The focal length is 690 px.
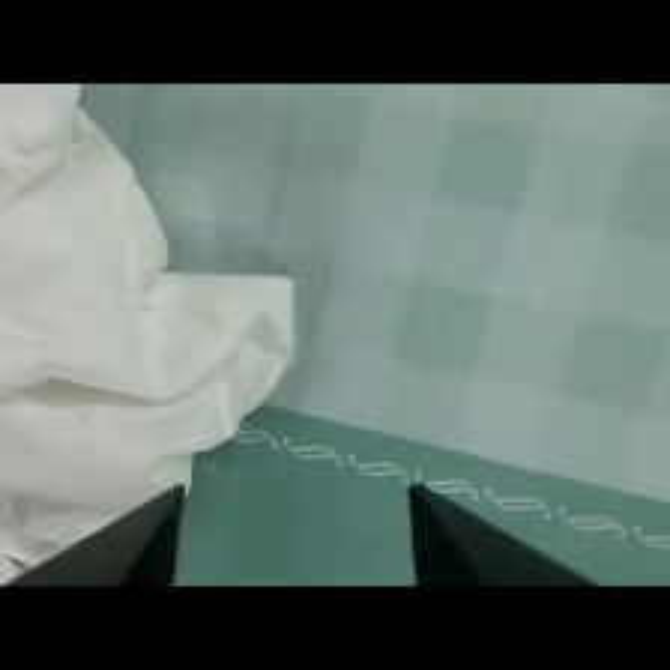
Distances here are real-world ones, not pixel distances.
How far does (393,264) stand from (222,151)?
0.338 ft

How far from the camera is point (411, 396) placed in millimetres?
345

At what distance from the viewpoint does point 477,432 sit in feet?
1.12

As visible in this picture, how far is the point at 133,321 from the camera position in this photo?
0.34 meters

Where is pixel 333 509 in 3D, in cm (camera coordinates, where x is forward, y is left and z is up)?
(36.5, -2.3, -7.3)

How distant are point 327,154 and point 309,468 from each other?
160mm

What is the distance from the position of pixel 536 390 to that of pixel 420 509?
0.566ft

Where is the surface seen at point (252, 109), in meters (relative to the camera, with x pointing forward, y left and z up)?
(0.339, 0.019, 0.130)

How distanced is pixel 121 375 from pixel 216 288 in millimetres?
65

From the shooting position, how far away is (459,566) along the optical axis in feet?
0.51

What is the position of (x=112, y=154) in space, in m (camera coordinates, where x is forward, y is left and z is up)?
(0.345, 0.090, 0.110)

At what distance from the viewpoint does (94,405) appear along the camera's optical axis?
0.35 m

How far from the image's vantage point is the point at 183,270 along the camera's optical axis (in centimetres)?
36.0

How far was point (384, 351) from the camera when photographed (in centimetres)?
34.4

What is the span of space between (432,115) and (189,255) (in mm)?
138

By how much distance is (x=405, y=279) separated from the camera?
33.6 centimetres

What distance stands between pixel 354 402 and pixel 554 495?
108 mm

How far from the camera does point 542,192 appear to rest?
0.32m
